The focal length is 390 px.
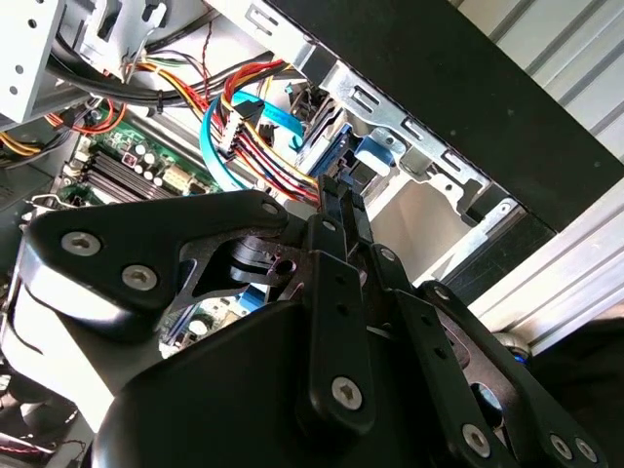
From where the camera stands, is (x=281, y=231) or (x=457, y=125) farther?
(x=457, y=125)

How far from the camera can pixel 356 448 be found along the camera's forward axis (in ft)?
0.210

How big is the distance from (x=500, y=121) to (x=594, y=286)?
0.346 m

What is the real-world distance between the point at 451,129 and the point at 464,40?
0.031 m

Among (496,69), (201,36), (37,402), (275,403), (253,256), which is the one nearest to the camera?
(275,403)

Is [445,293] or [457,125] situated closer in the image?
[445,293]

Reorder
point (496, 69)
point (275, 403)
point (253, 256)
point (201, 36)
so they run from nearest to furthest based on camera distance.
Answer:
point (275, 403) → point (253, 256) → point (496, 69) → point (201, 36)

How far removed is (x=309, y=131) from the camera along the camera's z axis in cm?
24.5

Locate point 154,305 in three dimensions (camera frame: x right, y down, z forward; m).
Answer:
(-0.028, 0.013, 0.068)

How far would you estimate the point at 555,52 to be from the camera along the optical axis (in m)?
0.290

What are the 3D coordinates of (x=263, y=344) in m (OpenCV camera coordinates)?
(-0.009, 0.022, 0.074)

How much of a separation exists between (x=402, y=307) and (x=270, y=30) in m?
0.108

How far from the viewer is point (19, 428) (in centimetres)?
31.5

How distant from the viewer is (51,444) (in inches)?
12.42

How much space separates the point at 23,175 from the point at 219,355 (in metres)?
0.370

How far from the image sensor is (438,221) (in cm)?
23.7

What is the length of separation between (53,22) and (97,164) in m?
0.206

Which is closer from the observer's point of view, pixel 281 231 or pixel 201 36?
pixel 281 231

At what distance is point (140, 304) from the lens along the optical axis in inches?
2.64

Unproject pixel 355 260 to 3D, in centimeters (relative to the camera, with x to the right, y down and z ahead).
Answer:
(1.4, 0.9, 12.5)

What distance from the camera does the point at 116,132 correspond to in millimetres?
322

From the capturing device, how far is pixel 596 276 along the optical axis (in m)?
0.388

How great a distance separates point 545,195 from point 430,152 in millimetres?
52
